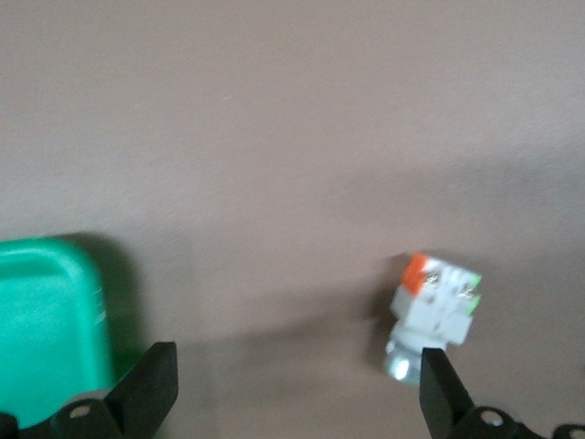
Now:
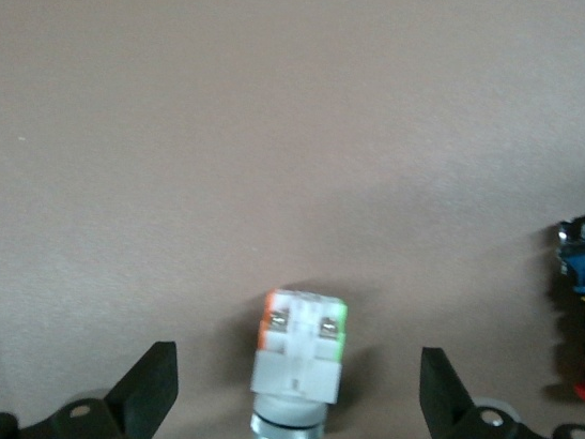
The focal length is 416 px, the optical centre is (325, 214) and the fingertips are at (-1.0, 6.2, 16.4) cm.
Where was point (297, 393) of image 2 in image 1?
[436, 333]
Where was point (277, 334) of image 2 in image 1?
[431, 289]
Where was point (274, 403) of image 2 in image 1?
[417, 337]
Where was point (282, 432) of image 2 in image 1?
[418, 357]
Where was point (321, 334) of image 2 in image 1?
[462, 294]
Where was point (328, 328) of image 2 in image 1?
[468, 291]
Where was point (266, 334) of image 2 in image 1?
[422, 287]
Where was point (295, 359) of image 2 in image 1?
[441, 309]
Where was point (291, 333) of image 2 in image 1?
[441, 290]
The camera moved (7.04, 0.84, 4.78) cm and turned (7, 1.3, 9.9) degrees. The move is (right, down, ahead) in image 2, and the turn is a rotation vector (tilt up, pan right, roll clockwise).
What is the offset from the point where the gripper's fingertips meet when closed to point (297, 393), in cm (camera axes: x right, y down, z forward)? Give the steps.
In image 1: (436, 333)
Lens distortion: small
Corrected for the turn = (436, 333) rotated by (-7, -1.3, -9.9) degrees = (454, 368)
Disparity in x = 454 - 297 = 157 px
Pixels from centre = 454 - 325 = 129 px
Depth = (focal length * move right - pixels from centre * move ahead) / disparity = (416 * 7.04 - 129 * 4.78) / 157 = (2928.64 - 616.62) / 157 = 2312.02 / 157 = 14.7 cm
Right of the camera = (x - centre x) * depth / focal length = (297 - 325) * 14.7 / 416 = -1.0 cm
Down from the camera = (y - centre y) * depth / focal length = (393 - 214) * 14.7 / 416 = 6.3 cm
Offset = (right, down, depth) - fingertips = (-1.0, 6.3, 14.7) - (-1.0, 6.2, 16.4) = (0.0, 0.1, -1.7) cm
Would closing now pinch that exact spot? yes
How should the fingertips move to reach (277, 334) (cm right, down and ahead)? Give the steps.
In image 1: (431, 289)
Lens distortion: small
Corrected for the turn = (431, 289) rotated by (-7, -1.3, -9.9) degrees = (440, 323)
Disparity in x = 440 - 277 = 163 px
Pixels from centre = 440 - 325 = 115 px
Depth = (focal length * move right - pixels from centre * move ahead) / disparity = (416 * 7.04 - 115 * 4.78) / 163 = (2928.64 - 549.7) / 163 = 2378.94 / 163 = 14.6 cm
Right of the camera = (x - centre x) * depth / focal length = (277 - 325) * 14.6 / 416 = -1.7 cm
Down from the camera = (y - centre y) * depth / focal length = (334 - 214) * 14.6 / 416 = 4.2 cm
Offset = (right, down, depth) - fingertips = (-1.7, 4.2, 14.6) - (-1.0, 6.2, 16.4) = (-0.7, -2.0, -1.8) cm
Would closing now pinch that exact spot? no
